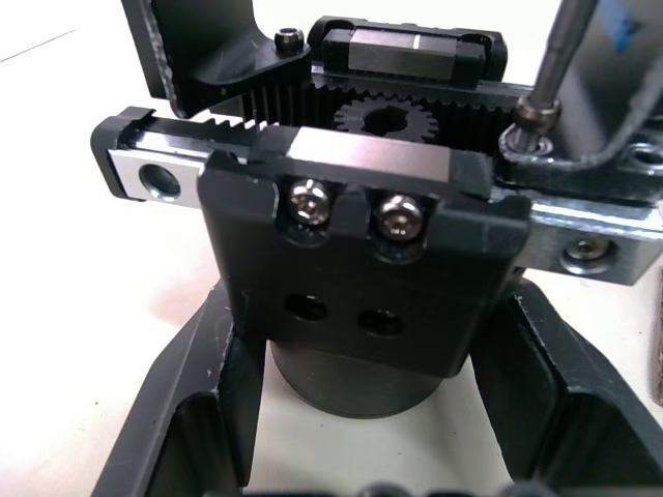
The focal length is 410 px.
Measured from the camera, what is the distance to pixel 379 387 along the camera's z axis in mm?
82

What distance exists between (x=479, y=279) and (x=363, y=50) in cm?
4.5

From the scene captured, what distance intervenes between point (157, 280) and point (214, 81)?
6.7 centimetres

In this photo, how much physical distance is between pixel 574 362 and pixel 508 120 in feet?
0.130

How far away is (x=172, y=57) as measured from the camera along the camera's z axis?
0.203ft

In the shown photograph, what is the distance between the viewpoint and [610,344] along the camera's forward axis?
106mm

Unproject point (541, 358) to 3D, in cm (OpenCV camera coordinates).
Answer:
(3.2, 1.7, 6.1)

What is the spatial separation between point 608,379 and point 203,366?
6.0 centimetres

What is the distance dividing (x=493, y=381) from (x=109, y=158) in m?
0.074

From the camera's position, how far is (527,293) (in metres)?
0.071

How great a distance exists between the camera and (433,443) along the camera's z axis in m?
0.089

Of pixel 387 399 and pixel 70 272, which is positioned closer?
pixel 387 399

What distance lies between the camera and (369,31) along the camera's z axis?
0.073m

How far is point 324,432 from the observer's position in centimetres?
9.0

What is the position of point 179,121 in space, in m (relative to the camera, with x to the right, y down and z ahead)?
(-0.024, -0.020, 0.064)

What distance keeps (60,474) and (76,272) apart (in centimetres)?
5.6

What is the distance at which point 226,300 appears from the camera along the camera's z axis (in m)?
0.074

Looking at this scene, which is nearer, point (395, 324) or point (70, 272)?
point (395, 324)

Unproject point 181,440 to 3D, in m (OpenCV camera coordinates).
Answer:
(-0.021, 0.027, 0.057)

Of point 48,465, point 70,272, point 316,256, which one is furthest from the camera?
point 70,272

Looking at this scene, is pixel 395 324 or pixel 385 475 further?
pixel 385 475

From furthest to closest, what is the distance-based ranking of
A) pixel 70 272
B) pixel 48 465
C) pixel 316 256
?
pixel 70 272 > pixel 48 465 > pixel 316 256

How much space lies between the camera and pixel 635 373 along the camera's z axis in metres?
0.100
